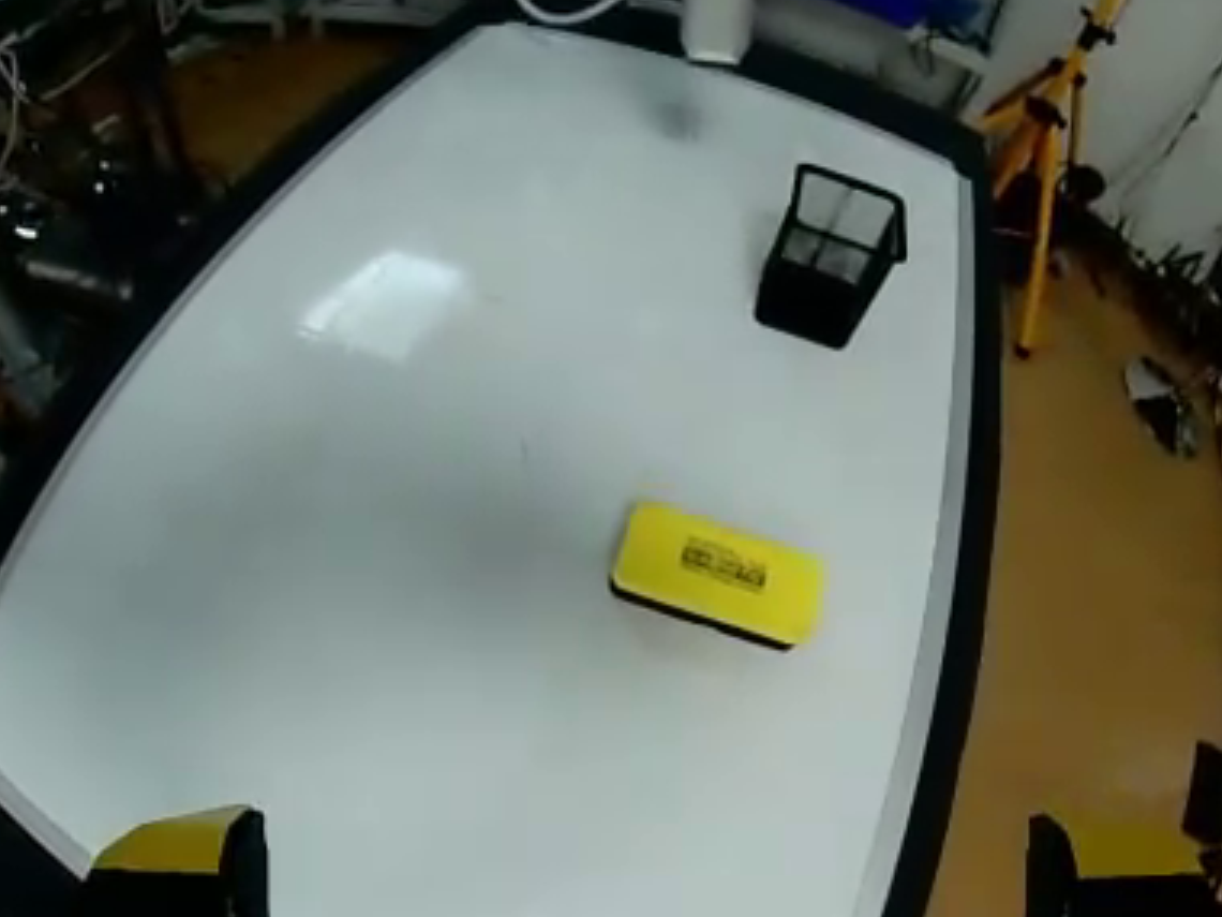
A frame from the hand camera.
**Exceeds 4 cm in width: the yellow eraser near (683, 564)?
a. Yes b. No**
a

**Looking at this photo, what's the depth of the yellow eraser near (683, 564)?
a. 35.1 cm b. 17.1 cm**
a

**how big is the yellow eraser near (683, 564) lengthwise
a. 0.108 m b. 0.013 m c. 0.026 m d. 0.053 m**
a

